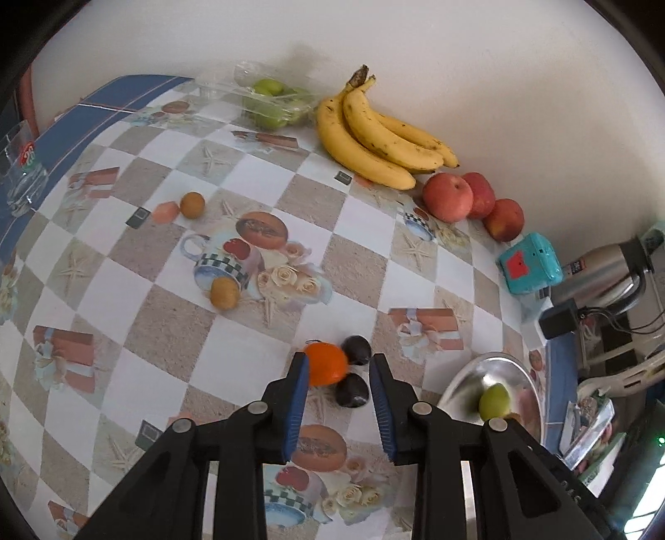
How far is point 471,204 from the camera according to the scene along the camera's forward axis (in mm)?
305

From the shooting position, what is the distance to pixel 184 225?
8.07 inches

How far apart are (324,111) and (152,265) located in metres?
0.27

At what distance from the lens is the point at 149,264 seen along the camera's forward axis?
7.09 inches

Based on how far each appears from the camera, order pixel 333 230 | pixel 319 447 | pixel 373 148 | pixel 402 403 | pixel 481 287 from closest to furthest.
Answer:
pixel 402 403, pixel 319 447, pixel 333 230, pixel 373 148, pixel 481 287

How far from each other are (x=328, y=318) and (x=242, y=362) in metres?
0.08

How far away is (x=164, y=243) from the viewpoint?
191 mm

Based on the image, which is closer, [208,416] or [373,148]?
[208,416]

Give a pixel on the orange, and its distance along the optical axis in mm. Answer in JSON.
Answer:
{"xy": [325, 362], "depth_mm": 175}

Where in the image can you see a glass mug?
[20, 175]

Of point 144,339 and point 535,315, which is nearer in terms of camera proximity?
point 144,339

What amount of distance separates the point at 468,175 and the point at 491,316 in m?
0.23

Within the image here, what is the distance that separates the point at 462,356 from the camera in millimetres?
258

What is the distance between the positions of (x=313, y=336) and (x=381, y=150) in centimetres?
23.7

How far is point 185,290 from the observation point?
18.6cm

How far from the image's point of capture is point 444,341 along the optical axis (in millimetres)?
256

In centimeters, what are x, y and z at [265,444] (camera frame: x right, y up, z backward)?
(-2.2, -4.6, -6.6)

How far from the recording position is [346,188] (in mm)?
288

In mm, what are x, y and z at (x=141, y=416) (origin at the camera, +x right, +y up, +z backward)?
(-148, -94, -134)
